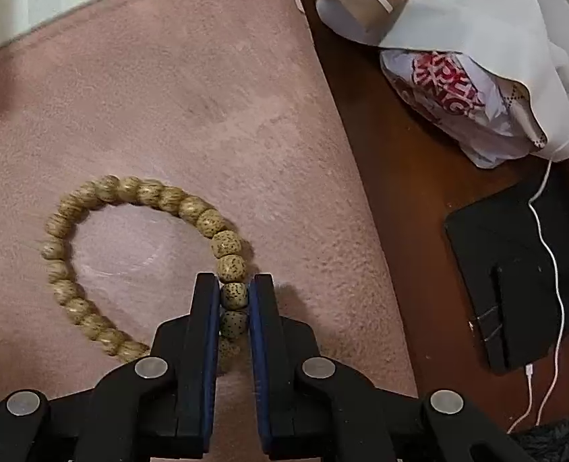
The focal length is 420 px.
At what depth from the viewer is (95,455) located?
2.07 inches

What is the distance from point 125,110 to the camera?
151 millimetres

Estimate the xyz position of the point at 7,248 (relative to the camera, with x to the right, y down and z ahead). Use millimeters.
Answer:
(-111, 10, 141)

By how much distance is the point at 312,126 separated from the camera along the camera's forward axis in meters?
0.15

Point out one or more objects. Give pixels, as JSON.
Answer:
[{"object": "wooden bead bracelet", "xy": [129, 194]}]

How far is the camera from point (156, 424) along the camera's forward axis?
6.7 centimetres

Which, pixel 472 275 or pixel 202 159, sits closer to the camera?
pixel 202 159

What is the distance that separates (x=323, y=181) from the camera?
0.479 feet

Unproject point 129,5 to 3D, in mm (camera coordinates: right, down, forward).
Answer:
(-70, -103, 161)

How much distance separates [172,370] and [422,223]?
56.5 cm

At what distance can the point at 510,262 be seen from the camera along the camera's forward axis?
0.56 meters

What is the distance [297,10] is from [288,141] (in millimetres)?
70

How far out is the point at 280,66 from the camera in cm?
15.4

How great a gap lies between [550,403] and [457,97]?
1.660ft

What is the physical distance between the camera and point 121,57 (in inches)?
6.13

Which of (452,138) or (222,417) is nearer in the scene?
(222,417)

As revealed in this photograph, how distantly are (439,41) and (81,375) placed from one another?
1.687 ft
